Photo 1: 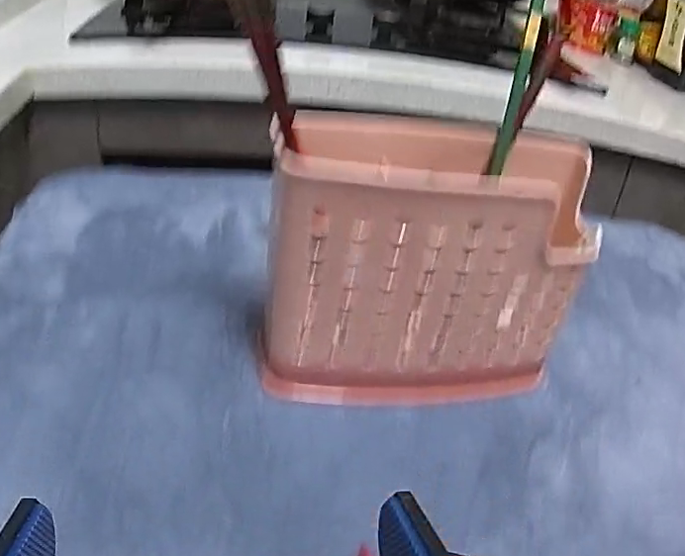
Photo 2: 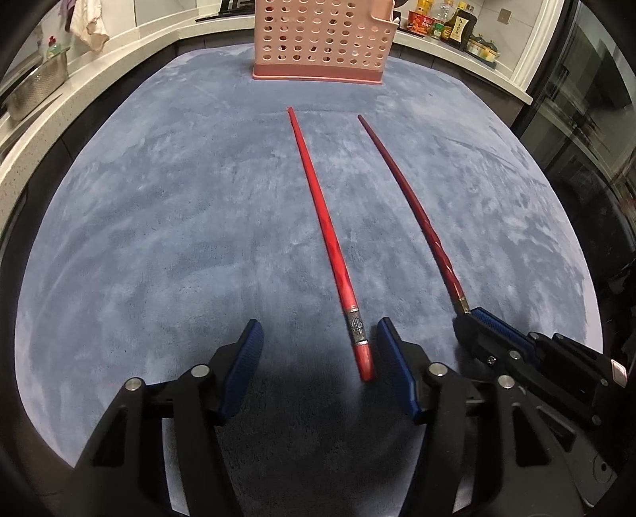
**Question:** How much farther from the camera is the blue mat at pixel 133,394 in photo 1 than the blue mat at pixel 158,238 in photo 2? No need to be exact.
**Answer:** 196 millimetres

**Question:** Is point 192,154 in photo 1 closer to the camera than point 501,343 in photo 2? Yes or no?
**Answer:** no

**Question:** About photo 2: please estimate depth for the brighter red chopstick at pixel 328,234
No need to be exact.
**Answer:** approximately 148 millimetres

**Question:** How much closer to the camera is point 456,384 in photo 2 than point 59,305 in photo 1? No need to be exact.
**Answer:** 317 millimetres

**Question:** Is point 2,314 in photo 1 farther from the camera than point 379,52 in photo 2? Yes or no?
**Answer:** yes

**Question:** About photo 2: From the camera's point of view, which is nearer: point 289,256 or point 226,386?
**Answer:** point 226,386

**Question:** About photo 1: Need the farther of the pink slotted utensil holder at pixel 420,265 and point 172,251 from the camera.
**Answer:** point 172,251

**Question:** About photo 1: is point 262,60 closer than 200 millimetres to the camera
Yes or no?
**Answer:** no

